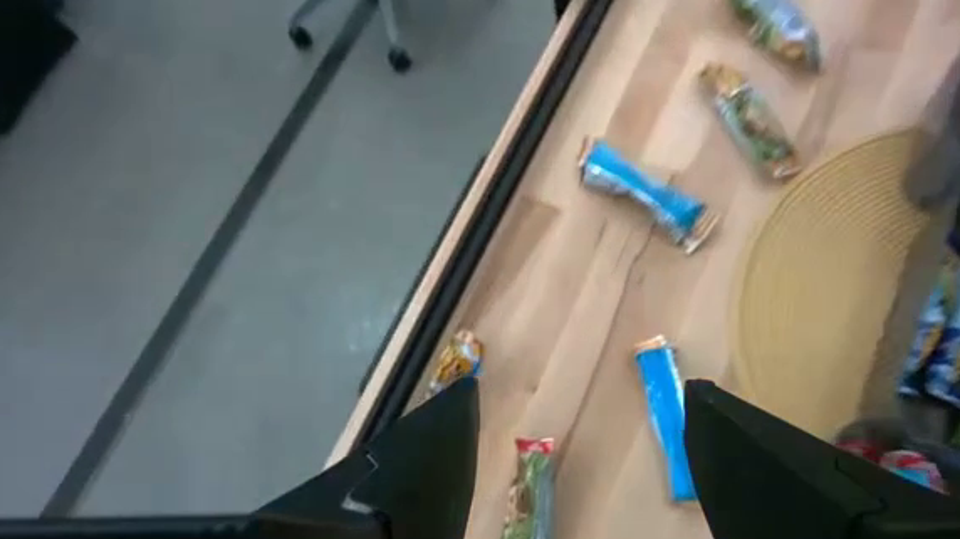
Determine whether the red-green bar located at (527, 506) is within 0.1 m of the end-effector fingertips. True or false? False
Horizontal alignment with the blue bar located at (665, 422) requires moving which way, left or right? Right.
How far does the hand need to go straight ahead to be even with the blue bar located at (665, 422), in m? 0.250 m from the fingertips.
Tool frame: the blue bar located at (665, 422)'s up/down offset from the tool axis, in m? Jog 0.160 m down.
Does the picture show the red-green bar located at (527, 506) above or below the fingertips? In the picture, the red-green bar located at (527, 506) is below the fingertips.
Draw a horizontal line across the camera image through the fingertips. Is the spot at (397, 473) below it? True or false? True.
